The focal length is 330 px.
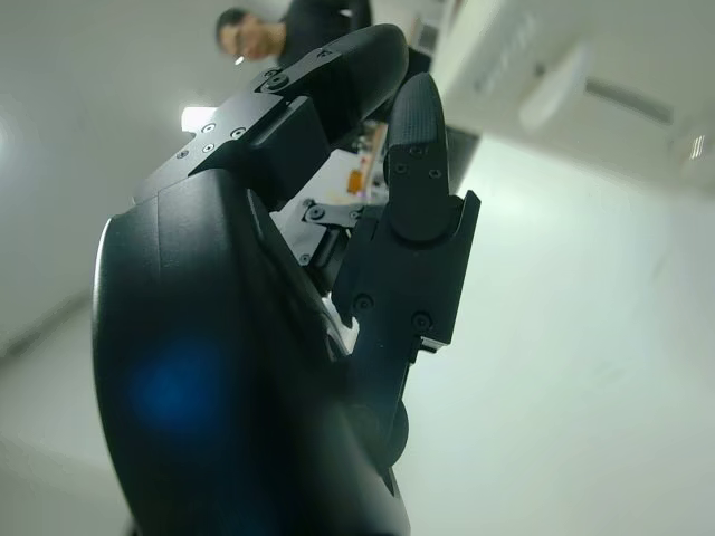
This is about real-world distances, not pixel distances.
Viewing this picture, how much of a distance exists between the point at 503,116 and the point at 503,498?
0.314 m

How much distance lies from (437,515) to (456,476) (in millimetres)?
69

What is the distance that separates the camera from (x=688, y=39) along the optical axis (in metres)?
0.107

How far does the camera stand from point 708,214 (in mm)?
175

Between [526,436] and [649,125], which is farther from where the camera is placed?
[526,436]

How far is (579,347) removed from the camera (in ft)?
0.806

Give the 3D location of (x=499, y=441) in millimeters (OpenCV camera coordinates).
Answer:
(143, 172, 313)

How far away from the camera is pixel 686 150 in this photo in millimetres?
141

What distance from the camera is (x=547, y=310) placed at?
290mm

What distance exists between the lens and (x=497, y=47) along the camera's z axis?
129mm

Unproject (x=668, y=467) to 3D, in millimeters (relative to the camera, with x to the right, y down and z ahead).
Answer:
(166, 108, 165)

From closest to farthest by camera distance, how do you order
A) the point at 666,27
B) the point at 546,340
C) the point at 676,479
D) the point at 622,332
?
the point at 666,27 < the point at 676,479 < the point at 622,332 < the point at 546,340

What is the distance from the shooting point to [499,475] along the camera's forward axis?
302 millimetres

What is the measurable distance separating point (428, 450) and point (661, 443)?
0.349m

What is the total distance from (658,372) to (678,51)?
16.6cm

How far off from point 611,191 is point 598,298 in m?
0.083

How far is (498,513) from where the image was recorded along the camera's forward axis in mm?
291

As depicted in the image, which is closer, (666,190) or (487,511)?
(666,190)

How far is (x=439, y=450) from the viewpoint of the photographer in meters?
0.433

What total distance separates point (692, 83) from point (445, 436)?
424 millimetres

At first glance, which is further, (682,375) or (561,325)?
(561,325)

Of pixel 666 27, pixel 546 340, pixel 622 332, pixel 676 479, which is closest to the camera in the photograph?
pixel 666 27

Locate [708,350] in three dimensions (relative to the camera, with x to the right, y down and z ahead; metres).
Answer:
(0.180, 0.045, 0.160)
